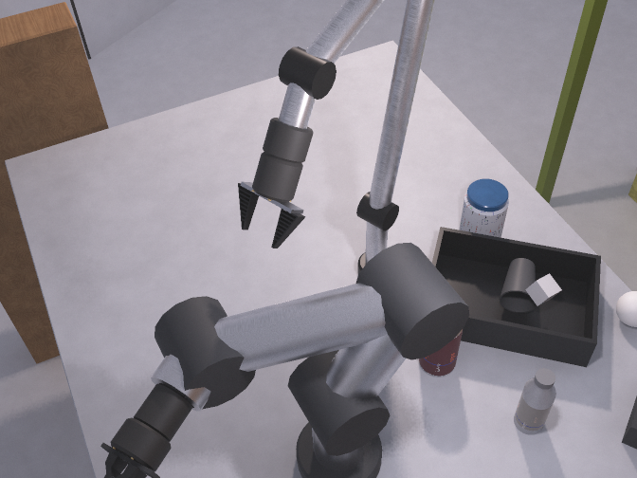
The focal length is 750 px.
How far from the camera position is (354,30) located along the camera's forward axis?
990mm

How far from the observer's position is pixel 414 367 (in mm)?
1338

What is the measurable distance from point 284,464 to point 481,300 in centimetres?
48.6

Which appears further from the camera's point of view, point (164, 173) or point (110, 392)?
point (164, 173)

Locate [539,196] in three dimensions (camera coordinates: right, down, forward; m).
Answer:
(0.472, -0.090, 1.605)

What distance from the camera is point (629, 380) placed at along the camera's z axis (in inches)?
51.50

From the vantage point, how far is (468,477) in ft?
3.944

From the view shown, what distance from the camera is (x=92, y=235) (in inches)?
61.83

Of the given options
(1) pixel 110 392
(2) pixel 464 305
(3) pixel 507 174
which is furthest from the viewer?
(3) pixel 507 174

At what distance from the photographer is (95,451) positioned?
125.0 cm

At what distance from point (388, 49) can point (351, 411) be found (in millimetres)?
1208

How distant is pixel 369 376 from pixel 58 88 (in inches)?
45.03

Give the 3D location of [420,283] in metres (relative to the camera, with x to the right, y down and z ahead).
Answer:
(0.129, 0.056, 0.950)

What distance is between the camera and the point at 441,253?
150.2 cm

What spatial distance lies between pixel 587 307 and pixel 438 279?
552mm

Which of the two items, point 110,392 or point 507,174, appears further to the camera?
point 507,174

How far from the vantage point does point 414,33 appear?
1.120 metres

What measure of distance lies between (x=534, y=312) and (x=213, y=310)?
2.161 ft

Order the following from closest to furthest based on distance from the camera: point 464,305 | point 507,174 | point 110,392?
point 464,305, point 110,392, point 507,174

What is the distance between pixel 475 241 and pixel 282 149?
0.589 m

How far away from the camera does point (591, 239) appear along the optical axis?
8.753 ft

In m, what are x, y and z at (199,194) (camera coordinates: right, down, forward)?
(-0.260, -0.096, 1.640)
